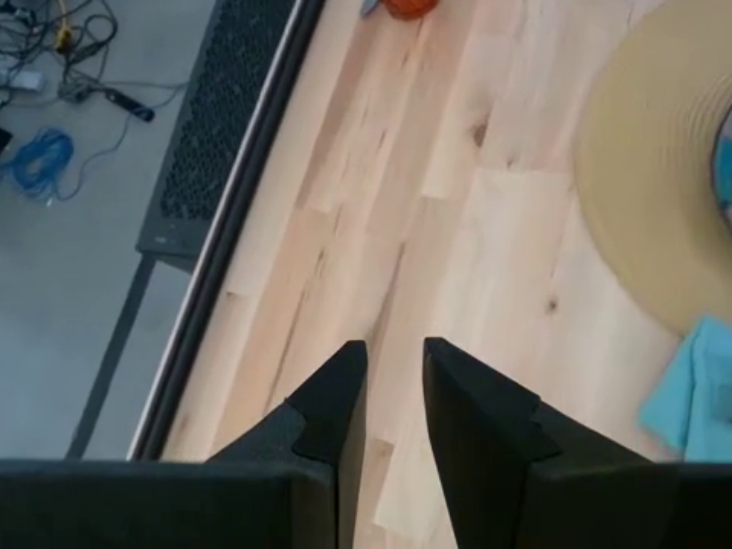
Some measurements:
- Is the spot at <75, 295> out past 400 centimeters from the camera?
A) No B) Yes
- A
- The spot at <89, 48> — depth?
A) 207.1 centimeters B) 397.7 centimeters
- A
- I'm trying to figure out if the spot at <715, 353> or the spot at <551, 369> is closer to the camera. Which?
A) the spot at <551, 369> B) the spot at <715, 353>
- B
- Guess how far the spot at <226, 231> is from the lens.
A) 14.6 centimeters B) 7.7 centimeters C) 52.7 centimeters D) 27.7 centimeters
- C
- does the camera sit more than 60 centimeters from the spot at <703, 69>
A) Yes B) No
- B
- Quick check: how far is the spot at <290, 86> from the spot at <226, 231>?
A) 4.3 centimeters B) 8.9 centimeters C) 18.5 centimeters
- C
- distance camera the spot at <290, 86>
A) 26.9 centimeters B) 118.8 centimeters C) 249.5 centimeters D) 56.6 centimeters
- D
- Determine the distance from the spot at <89, 48> to the spot at <703, 69>.
A) 123.2 centimeters B) 33.7 centimeters C) 64.5 centimeters D) 235.3 centimeters
- D
